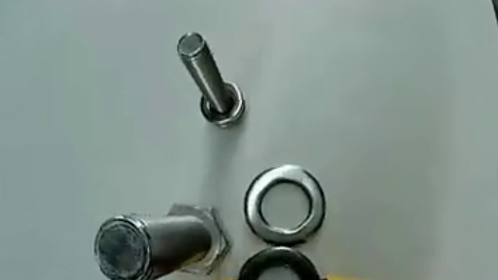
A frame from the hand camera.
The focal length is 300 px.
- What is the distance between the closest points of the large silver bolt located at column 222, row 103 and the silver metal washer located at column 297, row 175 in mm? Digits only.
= 25
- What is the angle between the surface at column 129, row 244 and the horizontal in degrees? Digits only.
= 10
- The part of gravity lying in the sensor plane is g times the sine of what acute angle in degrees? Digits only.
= 17
